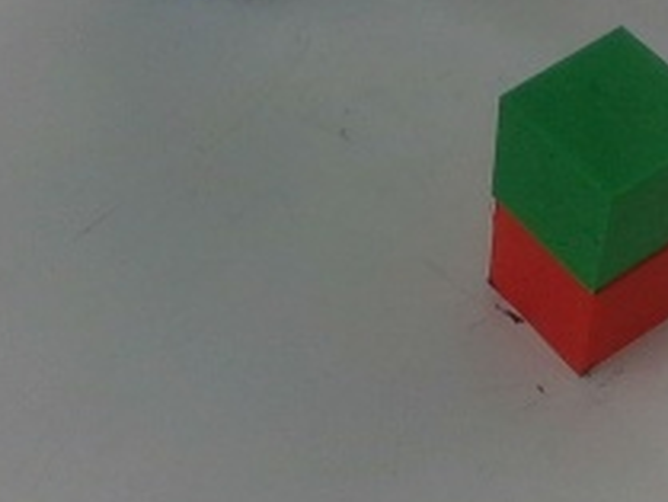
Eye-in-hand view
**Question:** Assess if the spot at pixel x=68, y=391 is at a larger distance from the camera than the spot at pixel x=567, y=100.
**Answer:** yes

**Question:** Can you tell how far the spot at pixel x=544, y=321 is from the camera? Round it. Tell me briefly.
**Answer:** About 20 inches from the camera.

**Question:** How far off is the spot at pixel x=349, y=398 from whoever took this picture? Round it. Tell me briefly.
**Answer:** About 19 inches.

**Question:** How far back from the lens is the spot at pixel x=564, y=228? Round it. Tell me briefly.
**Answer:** 18 inches or so.

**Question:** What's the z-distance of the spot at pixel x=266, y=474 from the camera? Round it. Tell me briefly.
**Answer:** Roughly 19 inches.

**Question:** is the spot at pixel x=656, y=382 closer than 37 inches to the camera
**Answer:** yes

